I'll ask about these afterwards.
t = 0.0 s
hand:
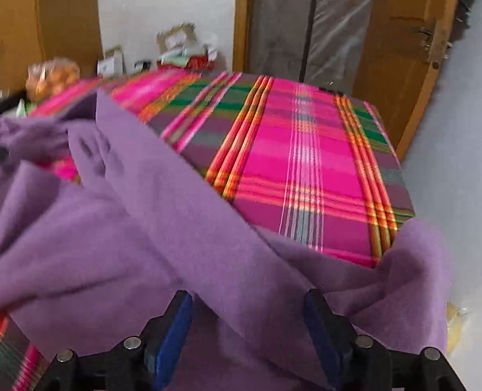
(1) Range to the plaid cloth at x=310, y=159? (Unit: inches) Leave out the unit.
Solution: 9.8
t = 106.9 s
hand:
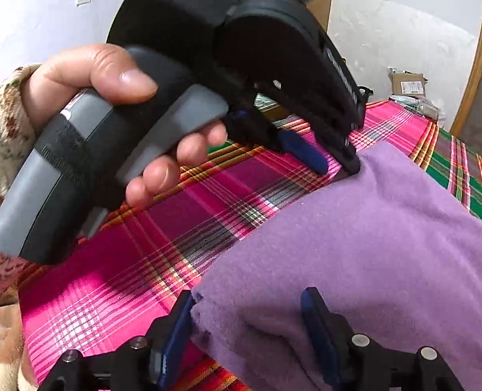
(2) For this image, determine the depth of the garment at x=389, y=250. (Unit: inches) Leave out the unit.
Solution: 5.1
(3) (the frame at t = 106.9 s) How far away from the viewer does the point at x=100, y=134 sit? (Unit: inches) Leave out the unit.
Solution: 3.0
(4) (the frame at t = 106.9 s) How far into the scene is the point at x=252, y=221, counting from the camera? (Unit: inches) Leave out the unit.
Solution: 6.7
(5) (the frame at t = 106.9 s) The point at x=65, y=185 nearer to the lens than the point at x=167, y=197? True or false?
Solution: True.
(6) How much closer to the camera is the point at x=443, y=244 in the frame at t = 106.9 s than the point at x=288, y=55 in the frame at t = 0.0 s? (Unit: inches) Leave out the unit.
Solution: 54.7
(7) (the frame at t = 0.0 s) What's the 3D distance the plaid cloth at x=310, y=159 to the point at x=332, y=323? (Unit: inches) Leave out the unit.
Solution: 7.7
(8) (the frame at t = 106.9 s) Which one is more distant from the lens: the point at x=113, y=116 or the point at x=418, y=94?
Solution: point at x=418, y=94
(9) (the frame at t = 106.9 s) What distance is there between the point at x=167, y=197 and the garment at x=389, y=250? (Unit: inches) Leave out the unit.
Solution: 6.5
